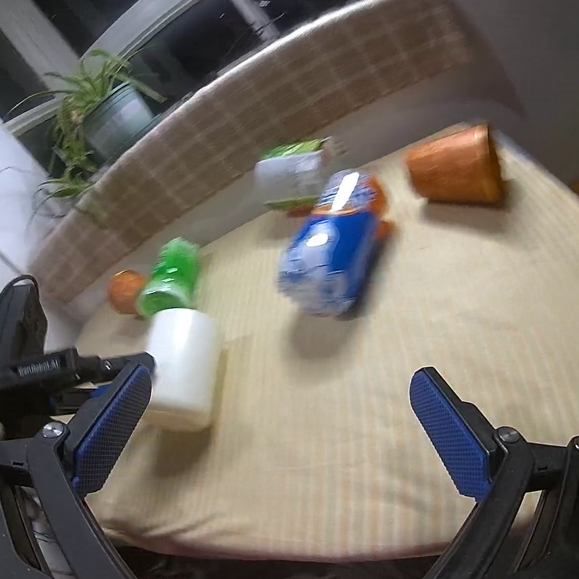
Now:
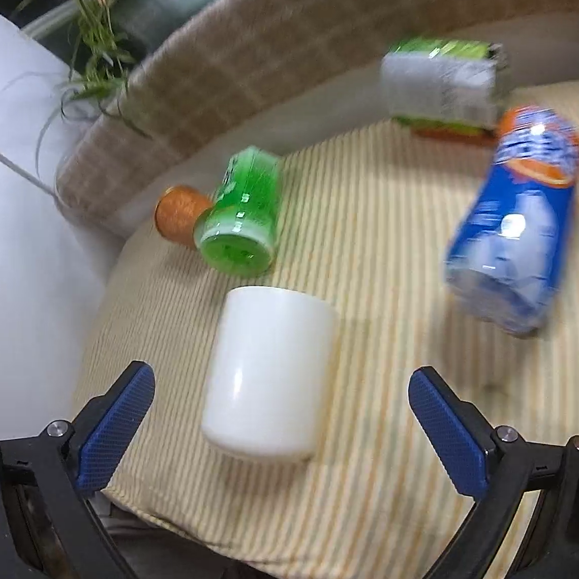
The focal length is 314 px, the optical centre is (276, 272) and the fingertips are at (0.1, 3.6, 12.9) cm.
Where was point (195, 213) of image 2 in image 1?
[137, 286]
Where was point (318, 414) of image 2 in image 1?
[210, 387]
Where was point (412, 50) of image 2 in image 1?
[273, 154]
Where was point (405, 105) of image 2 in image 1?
[273, 194]
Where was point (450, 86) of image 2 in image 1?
[296, 174]
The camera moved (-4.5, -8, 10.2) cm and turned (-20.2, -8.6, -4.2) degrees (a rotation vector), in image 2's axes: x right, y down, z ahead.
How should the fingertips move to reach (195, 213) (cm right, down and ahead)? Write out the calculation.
In image 1: (137, 286)
Lens distortion: small
With the camera's turn undone = (137, 286) rotated by (20.2, 8.6, 4.2) degrees = (188, 166)
Shift in y = 166 - 213 = -47 px
Pixels from centre = 166 - 272 = -106 px
Depth = (focal length * move down - pixels from centre * move ahead) / shift = (314 * (-8) - (-106) * 10.2) / (-47) = (-2512 - (-1081.2)) / (-47) = -1430.8 / (-47) = 30.4 cm
Right of the camera ~ -8.2 cm
Down from the camera ~ -5.9 cm
From the fingertips = (right, down, depth) - fingertips = (-8.2, -5.9, 30.4) - (0.1, 3.6, 12.9) = (-8.3, -9.5, 17.5) cm
Between the fingers? no
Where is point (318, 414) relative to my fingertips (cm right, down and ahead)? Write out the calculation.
In image 1: (210, 387)
Lens distortion: significant, but it mostly cancels in the depth
With the camera's turn undone = (210, 387) rotated by (20.2, 8.6, 4.2) degrees = (257, 267)
Shift in y = 267 - 414 = -147 px
Pixels from centre = 267 - 272 = -5 px
Depth = (focal length * move down - pixels from centre * move ahead) / shift = (314 * (-8) - (-5) * 10.2) / (-147) = (-2512 - (-51)) / (-147) = -2461 / (-147) = 16.7 cm
Right of the camera ~ 2.4 cm
Down from the camera ~ 8.2 cm
From the fingertips = (right, down, depth) - fingertips = (2.4, 8.2, 16.7) - (0.1, 3.6, 12.9) = (2.3, 4.6, 3.8) cm
Between the fingers? no
